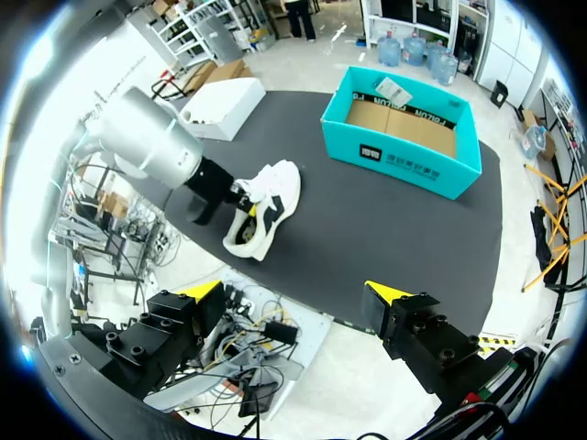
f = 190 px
Seen from the camera, the shoebox located at x=404, y=151 lies at a depth of 36.8 centimeters.
The estimated depth of the shoe located at x=271, y=197 from the camera is 47.4 centimeters.
Along the camera's viewing axis, the point at x=324, y=52 is 202.8 centimeters out.
In camera coordinates, the point at x=368, y=212 has a depth of 47.8 centimeters.
From where the picture was taken, the point at x=423, y=88 is about 39.5 centimeters away.
The actual distance between the shoebox located at x=404, y=151 and the shoe located at x=271, y=197 is close to 33.5 centimeters.
